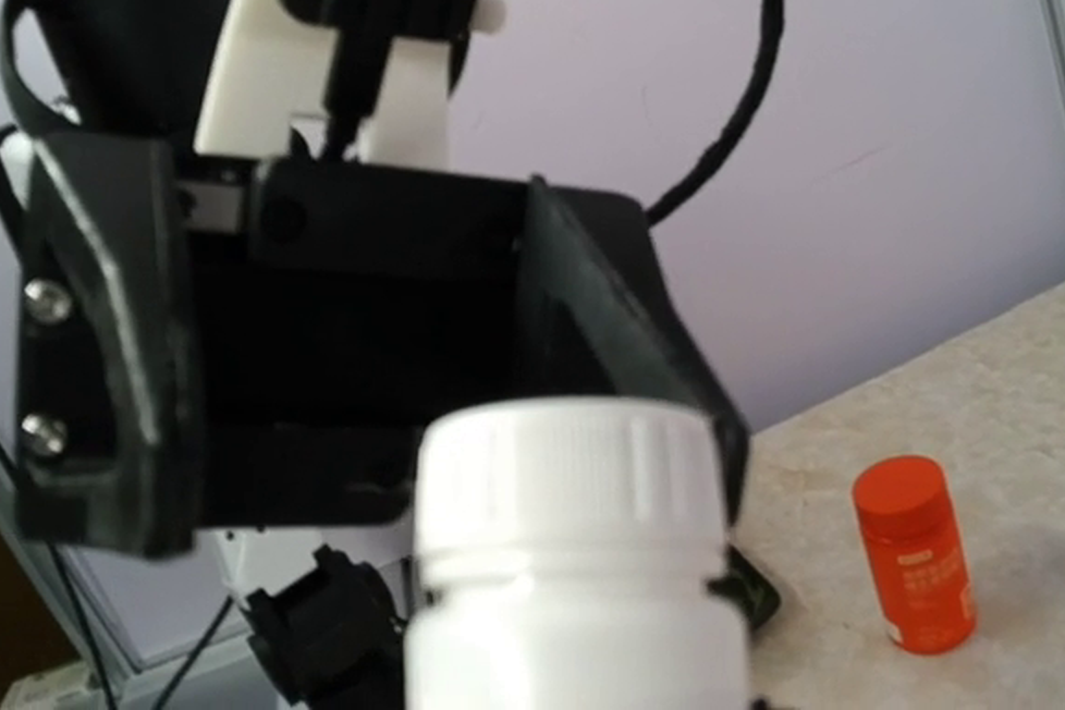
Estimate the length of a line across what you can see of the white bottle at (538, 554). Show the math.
Actual span ≈ 2.8 cm
Edges: (418, 554), (723, 554)
Apparent span = 723 - 418 = 305 px
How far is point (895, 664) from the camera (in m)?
0.50
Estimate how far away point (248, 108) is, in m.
0.17
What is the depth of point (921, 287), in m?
0.85
